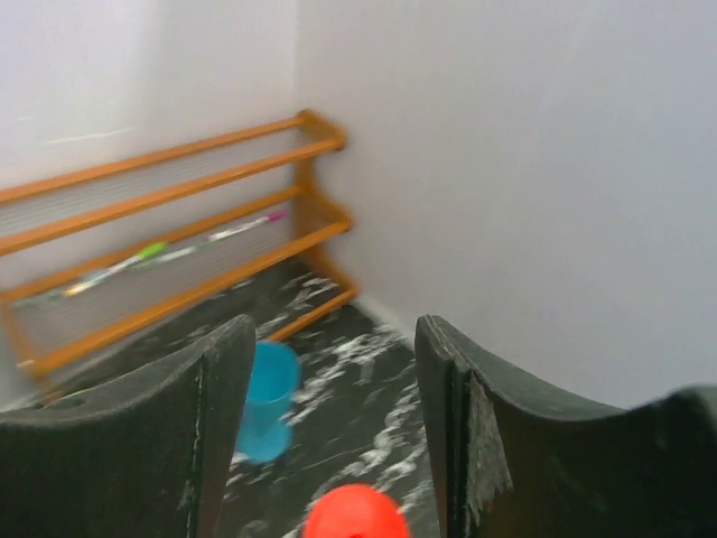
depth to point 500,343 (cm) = 67
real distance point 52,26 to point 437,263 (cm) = 54
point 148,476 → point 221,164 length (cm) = 65
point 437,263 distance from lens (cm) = 68
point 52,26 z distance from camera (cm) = 43
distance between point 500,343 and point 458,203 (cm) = 23
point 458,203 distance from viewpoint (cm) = 61
